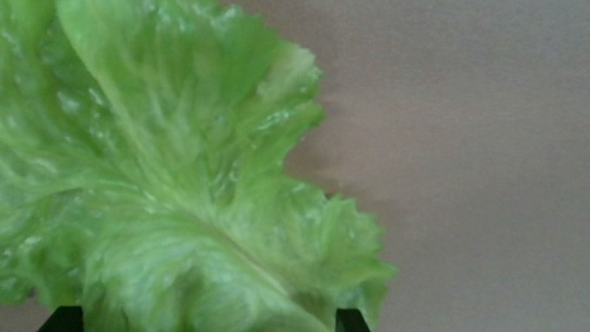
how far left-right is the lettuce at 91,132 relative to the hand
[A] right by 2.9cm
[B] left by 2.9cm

[B]

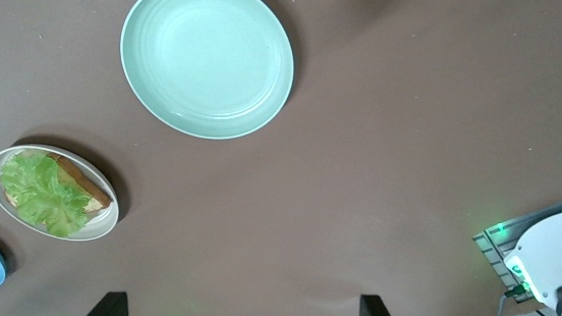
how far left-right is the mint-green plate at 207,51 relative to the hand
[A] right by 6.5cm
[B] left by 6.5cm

[B]

